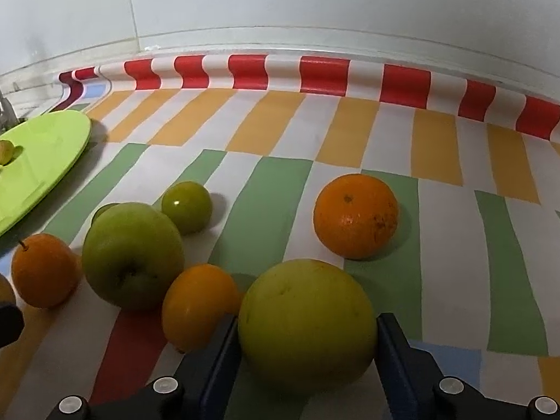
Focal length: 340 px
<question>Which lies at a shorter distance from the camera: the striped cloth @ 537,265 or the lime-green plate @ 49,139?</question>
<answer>The striped cloth</answer>
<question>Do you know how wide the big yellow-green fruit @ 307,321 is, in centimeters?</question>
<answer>About 4.3 cm</answer>
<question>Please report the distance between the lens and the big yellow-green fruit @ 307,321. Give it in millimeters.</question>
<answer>About 95 mm</answer>
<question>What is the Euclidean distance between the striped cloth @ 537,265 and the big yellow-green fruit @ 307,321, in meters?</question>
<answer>About 0.151 m</answer>
